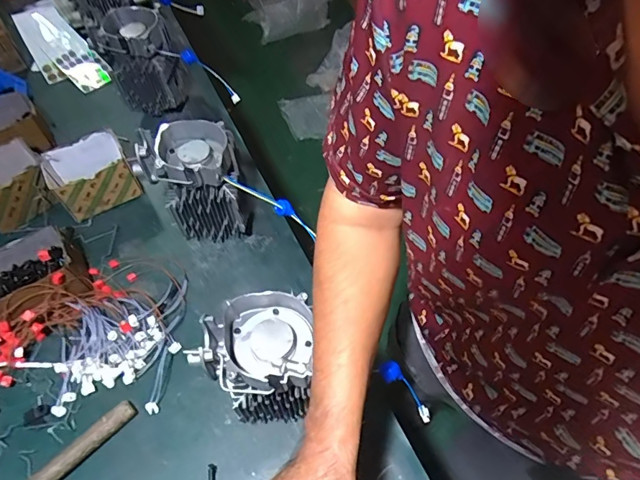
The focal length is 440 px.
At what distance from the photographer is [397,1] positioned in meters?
0.231

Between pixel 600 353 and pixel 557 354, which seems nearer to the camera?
pixel 600 353

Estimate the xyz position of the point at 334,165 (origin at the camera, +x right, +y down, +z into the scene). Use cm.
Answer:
(1.3, -6.6, 39.5)

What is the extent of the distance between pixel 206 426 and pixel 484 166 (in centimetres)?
58.4

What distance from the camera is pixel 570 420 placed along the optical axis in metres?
0.319

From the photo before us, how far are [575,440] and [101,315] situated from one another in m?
0.656

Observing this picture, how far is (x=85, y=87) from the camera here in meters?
1.070

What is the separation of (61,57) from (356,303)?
1.065 metres

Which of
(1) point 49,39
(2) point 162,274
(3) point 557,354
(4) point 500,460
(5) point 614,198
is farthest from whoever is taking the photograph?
(4) point 500,460

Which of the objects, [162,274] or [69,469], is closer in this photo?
[69,469]

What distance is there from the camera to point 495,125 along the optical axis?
219 millimetres

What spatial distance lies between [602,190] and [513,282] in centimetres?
8.8

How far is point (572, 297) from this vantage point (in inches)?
9.35

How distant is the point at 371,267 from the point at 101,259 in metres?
0.599

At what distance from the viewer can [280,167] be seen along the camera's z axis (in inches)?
71.40

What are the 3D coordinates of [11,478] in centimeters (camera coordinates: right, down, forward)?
(-43.1, 33.4, 62.0)

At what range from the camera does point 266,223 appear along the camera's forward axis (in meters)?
0.863

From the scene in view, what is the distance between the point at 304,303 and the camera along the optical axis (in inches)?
21.24

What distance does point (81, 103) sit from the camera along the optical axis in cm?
106.5

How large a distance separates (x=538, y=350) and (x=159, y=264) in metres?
0.678

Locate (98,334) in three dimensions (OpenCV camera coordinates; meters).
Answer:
(-0.349, 0.149, 0.701)

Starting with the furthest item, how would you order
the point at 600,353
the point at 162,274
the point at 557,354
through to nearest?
the point at 162,274, the point at 557,354, the point at 600,353

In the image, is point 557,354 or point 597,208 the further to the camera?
point 557,354
